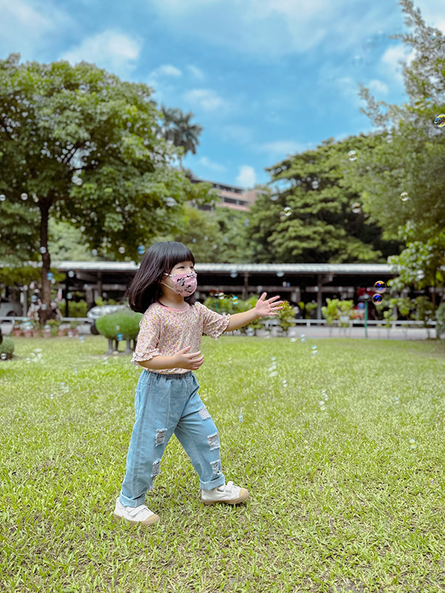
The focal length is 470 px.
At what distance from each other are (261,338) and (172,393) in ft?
39.6

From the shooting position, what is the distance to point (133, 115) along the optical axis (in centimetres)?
1343

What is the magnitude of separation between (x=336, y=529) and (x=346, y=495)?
0.41m

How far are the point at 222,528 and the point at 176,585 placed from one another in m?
0.51

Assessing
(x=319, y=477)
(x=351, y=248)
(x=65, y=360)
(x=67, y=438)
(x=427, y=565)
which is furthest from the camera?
(x=351, y=248)

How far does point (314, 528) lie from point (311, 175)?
98.5ft

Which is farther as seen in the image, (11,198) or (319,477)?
(11,198)

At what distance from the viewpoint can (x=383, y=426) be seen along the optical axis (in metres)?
4.26

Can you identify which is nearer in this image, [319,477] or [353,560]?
[353,560]

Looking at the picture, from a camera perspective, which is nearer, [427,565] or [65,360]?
[427,565]

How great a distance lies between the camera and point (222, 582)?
2.01m

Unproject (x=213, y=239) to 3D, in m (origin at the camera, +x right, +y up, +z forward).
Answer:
(-0.56, 3.71, 30.58)

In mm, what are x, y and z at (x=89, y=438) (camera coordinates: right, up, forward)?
(-1102, -1176, 3871)

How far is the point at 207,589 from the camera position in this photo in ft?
6.48

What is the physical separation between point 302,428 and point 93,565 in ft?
7.90

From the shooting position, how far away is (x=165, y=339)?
8.12ft

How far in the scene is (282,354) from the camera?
32.3 feet

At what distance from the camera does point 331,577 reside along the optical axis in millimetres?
2057

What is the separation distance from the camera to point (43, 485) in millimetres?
2941

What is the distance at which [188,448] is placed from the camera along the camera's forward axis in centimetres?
259

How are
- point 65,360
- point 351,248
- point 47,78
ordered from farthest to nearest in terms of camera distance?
1. point 351,248
2. point 47,78
3. point 65,360

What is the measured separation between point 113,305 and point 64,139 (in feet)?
30.4

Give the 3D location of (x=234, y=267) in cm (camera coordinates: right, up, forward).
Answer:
(54, 126, 2061)
